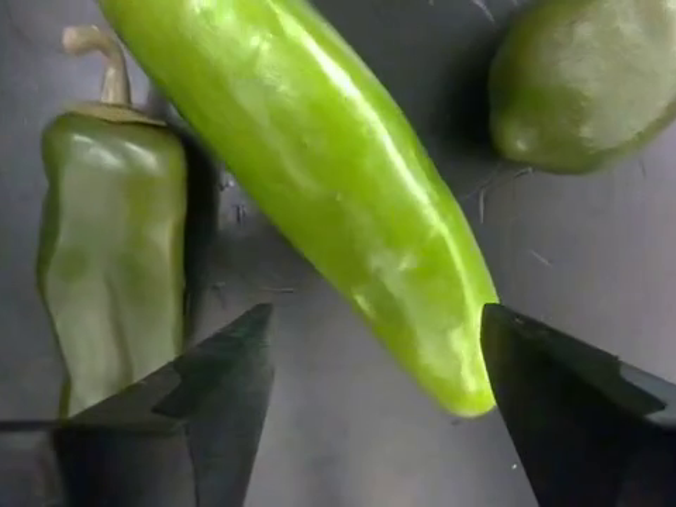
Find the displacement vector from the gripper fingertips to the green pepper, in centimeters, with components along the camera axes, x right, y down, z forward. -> (-7.3, -1.7, 1.2)
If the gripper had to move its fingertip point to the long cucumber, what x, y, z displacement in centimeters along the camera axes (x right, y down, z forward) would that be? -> (-1.8, -3.5, 0.9)
